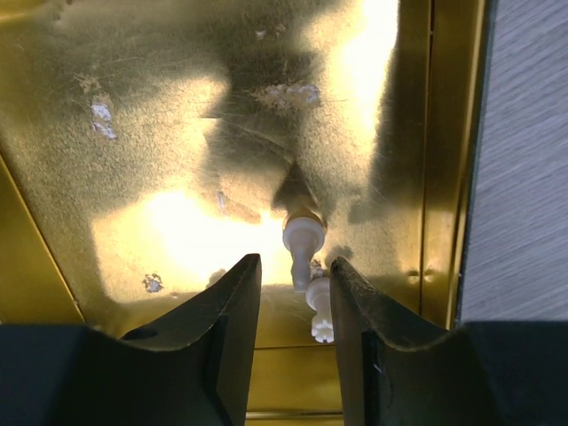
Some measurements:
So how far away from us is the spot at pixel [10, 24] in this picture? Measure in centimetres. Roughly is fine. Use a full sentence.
The camera is separated from the spot at pixel [10, 24] by 14 centimetres.
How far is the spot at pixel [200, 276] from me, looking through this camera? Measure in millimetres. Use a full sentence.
The spot at pixel [200, 276] has a depth from the camera of 182 millimetres.
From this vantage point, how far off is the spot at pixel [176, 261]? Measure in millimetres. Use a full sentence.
The estimated depth of the spot at pixel [176, 261] from the camera is 179 millimetres.
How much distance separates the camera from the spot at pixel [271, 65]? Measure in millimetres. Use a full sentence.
Measured from the camera, the spot at pixel [271, 65] is 135 millimetres away.
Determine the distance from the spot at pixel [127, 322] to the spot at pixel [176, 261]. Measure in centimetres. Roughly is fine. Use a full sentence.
The vector from the spot at pixel [127, 322] to the spot at pixel [176, 261] has a length of 5 centimetres.
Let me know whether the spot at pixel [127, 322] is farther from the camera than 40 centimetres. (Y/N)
N
